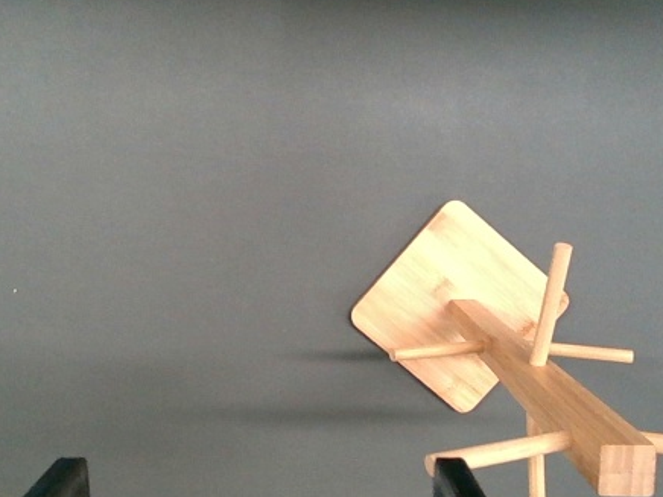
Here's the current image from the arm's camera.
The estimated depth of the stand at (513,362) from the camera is 40 centimeters.
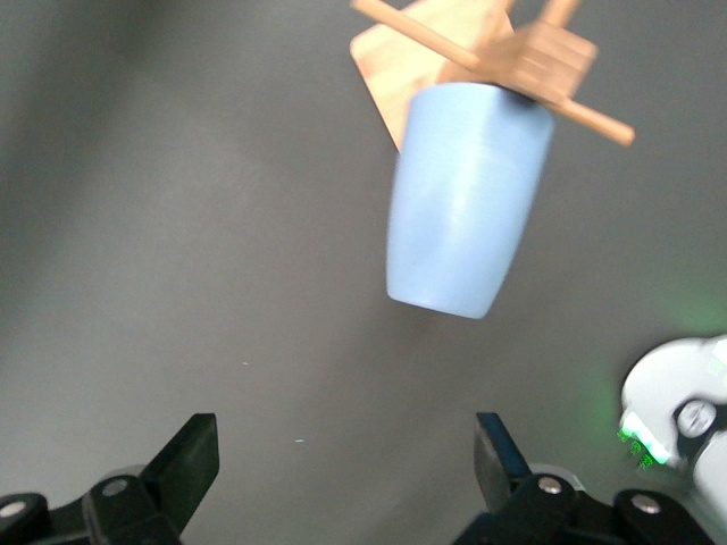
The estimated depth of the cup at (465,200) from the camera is 21 centimeters.
